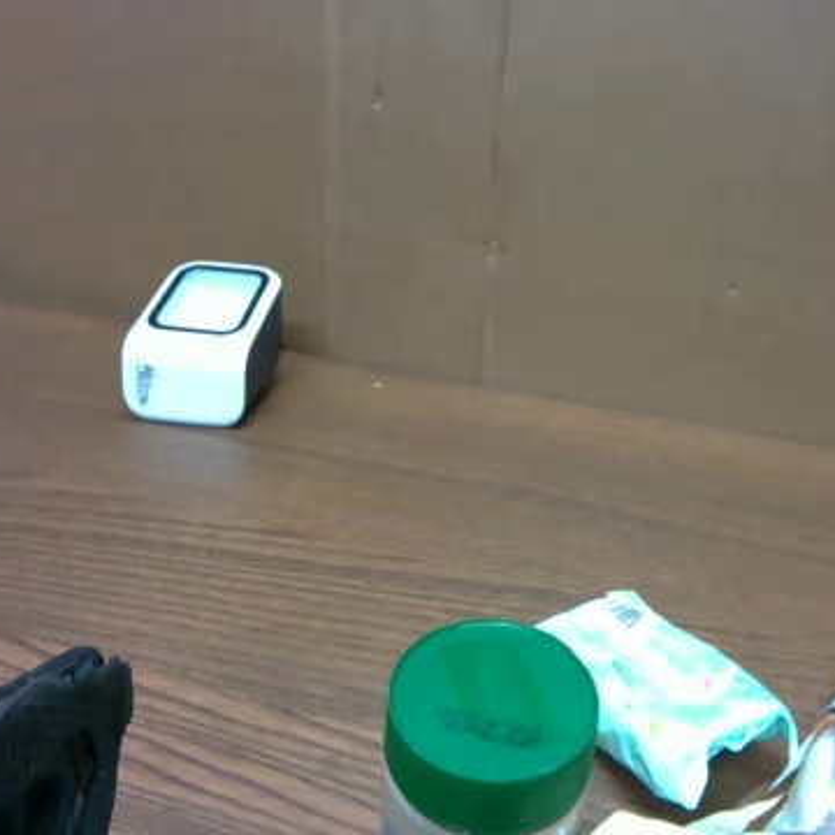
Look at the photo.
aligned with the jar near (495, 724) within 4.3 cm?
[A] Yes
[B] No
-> [B] No
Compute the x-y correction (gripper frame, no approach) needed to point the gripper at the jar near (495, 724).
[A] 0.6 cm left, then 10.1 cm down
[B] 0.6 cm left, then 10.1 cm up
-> [A] 0.6 cm left, then 10.1 cm down
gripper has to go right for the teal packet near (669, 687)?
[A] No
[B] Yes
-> [B] Yes
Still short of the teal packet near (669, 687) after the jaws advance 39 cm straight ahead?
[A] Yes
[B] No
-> [B] No
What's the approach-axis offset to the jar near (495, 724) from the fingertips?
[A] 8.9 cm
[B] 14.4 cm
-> [A] 8.9 cm
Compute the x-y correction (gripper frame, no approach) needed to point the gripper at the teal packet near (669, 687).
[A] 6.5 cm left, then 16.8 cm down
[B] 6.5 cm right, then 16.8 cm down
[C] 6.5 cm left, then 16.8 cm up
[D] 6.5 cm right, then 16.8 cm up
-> [B] 6.5 cm right, then 16.8 cm down
